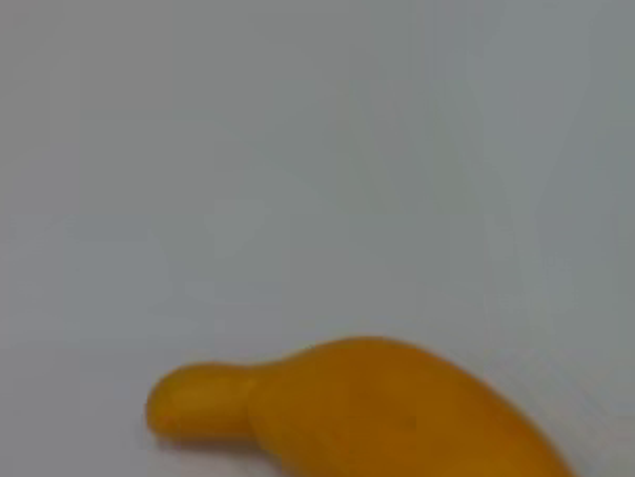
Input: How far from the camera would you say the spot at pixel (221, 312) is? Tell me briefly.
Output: 30.6 centimetres from the camera.
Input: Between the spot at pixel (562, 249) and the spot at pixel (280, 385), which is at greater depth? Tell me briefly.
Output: The spot at pixel (562, 249) is the more distant one.
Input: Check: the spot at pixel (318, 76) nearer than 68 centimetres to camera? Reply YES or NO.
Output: YES
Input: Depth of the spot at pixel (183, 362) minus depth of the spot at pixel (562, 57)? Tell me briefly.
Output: Approximately -4.9 centimetres.
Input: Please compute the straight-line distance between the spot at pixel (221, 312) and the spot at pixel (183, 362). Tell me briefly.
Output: They're about 1.6 centimetres apart.
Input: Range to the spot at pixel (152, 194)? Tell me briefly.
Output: 33.7 centimetres from the camera.
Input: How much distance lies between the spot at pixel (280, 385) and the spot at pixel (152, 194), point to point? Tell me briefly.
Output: It's about 9.5 centimetres.
